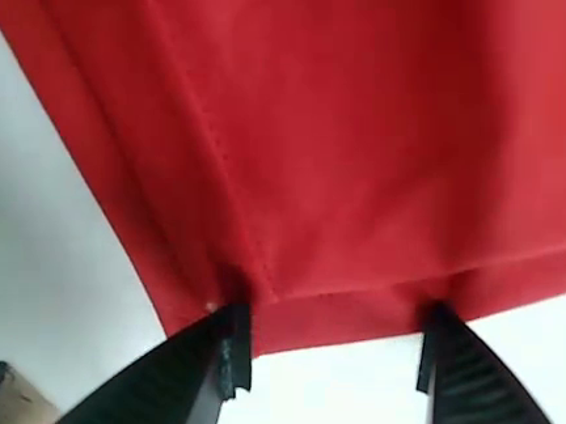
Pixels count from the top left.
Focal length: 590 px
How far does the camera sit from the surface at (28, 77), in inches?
4.2 inches

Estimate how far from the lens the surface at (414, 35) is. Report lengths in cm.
9.8 centimeters

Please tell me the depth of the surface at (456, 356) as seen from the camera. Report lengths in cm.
10.7 centimeters

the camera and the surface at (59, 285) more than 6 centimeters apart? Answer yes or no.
yes

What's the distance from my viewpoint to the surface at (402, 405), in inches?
5.2 inches

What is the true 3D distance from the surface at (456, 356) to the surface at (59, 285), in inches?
3.2 inches

